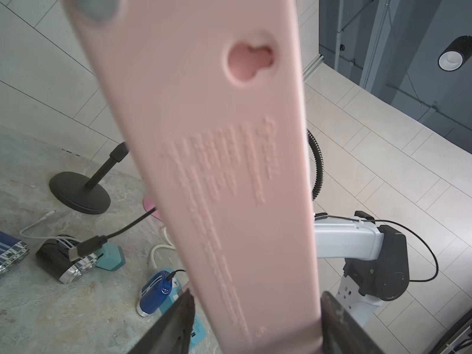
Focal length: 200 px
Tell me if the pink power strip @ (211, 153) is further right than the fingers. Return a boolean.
False

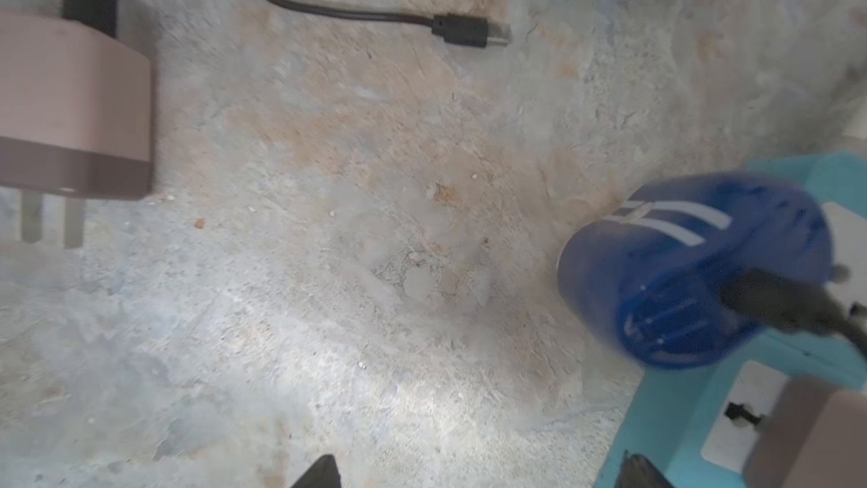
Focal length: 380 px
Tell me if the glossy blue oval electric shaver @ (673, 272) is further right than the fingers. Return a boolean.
True

